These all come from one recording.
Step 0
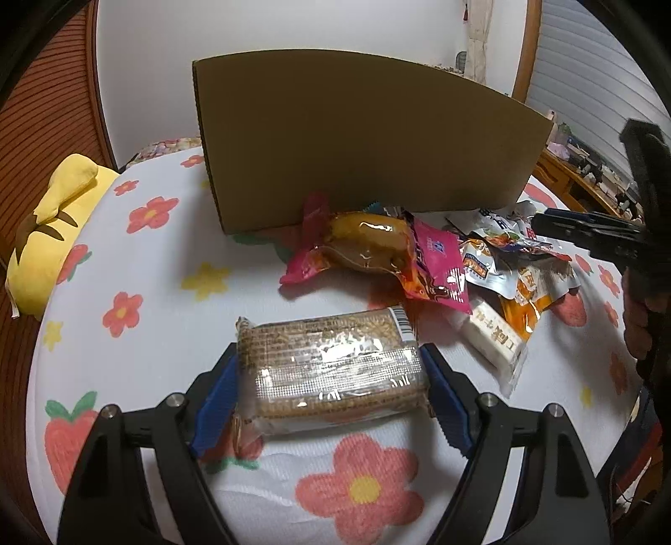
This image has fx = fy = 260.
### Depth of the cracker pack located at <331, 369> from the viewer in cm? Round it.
10

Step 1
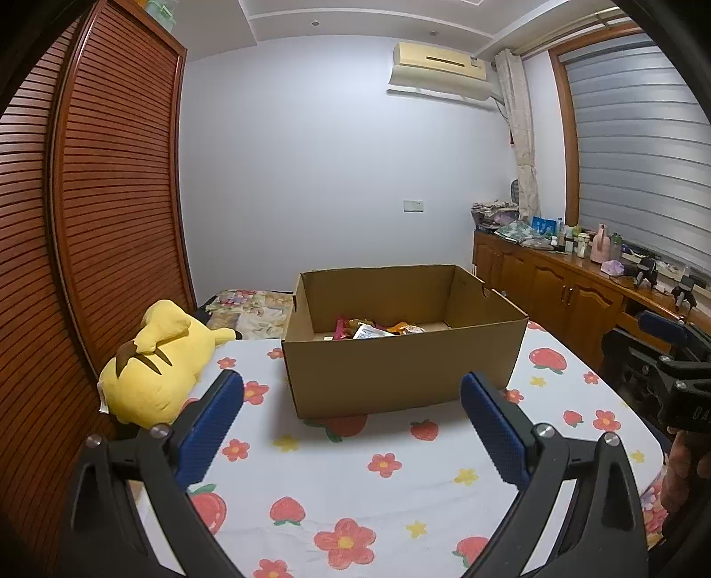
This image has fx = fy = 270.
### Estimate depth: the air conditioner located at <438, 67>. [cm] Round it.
150

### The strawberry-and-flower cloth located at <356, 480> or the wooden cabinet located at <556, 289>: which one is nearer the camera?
strawberry-and-flower cloth

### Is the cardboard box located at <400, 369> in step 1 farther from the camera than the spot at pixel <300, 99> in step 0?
yes

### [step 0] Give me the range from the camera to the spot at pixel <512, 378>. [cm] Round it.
12

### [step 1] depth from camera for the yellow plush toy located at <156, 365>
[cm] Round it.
49

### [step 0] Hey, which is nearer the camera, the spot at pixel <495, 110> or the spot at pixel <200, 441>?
spot at pixel <200, 441>

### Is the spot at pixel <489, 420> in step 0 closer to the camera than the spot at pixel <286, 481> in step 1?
yes

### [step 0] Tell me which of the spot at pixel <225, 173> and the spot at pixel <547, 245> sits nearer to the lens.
spot at pixel <225, 173>

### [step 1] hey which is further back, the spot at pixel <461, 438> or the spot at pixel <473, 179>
spot at pixel <473, 179>

